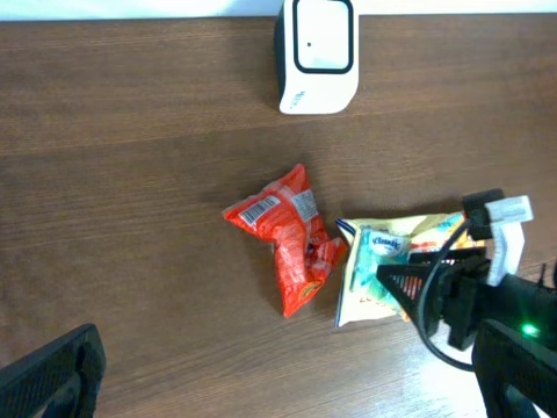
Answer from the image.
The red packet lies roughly 31 cm from the fingertips.
